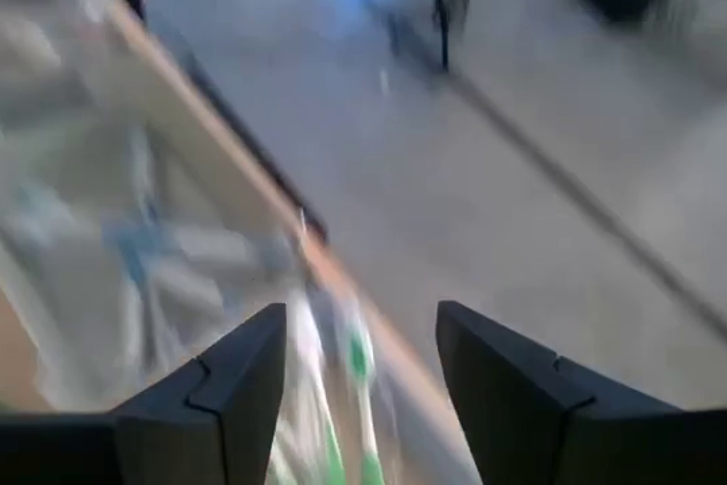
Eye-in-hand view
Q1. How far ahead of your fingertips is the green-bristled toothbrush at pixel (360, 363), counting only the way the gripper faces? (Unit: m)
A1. 0.074 m

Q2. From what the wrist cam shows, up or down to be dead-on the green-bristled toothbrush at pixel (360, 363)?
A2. Down

